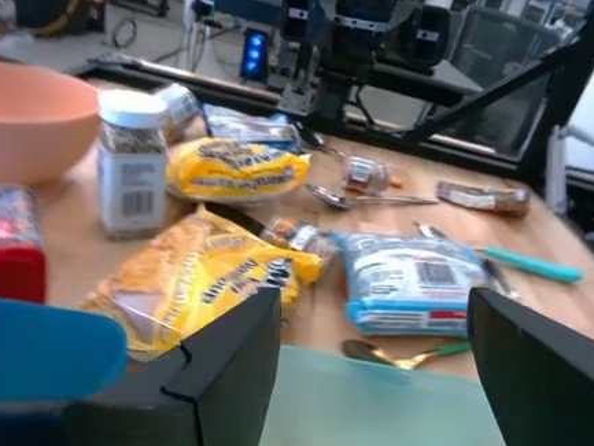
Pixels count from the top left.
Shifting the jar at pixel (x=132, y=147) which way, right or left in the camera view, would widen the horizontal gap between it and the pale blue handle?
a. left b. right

a

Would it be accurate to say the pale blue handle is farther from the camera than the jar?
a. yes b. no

a

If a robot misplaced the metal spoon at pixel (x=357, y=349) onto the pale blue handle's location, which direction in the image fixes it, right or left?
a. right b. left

b

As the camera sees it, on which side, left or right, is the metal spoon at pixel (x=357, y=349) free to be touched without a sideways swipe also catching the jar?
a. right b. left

a

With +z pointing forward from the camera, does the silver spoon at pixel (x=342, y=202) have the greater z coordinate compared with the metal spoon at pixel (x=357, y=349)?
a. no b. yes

b

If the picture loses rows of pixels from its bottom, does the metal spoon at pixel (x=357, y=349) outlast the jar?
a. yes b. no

b

